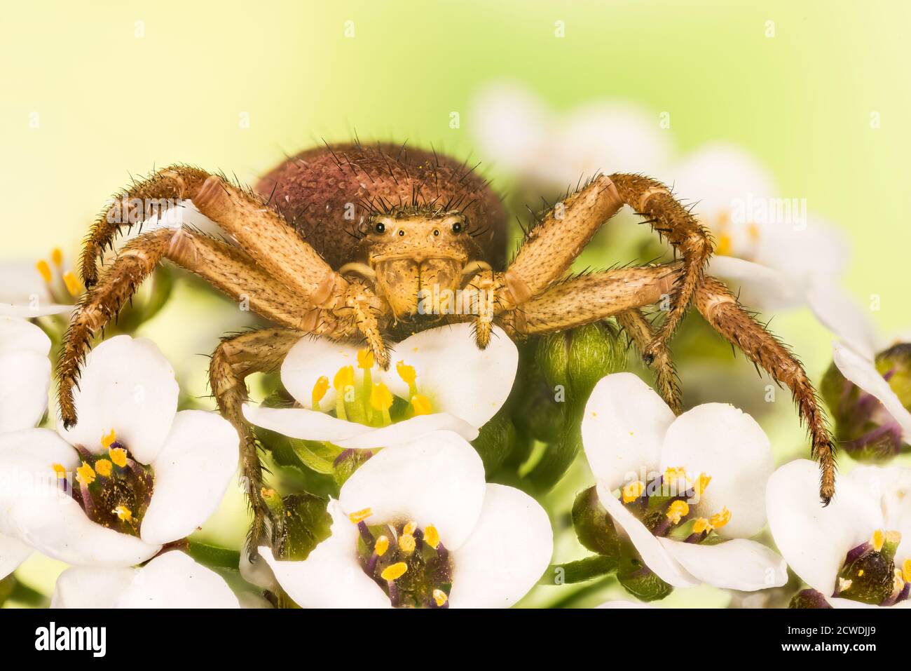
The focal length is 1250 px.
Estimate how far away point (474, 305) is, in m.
0.023
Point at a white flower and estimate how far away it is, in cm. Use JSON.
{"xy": [427, 530], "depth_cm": 2.0}
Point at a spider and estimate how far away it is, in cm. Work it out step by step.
Pixel: (408, 261)
Edge pixels: (85, 251), (802, 366)
Apparent size = √((802 - 85)² + (366 - 251)²) = 726 px
True size ≈ 1.3 cm
Distance from the camera = focal length × true size / apparent size = 1250 × 1.3 / 726 = 2.2 cm
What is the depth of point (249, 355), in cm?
2.3
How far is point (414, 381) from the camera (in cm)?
2.2
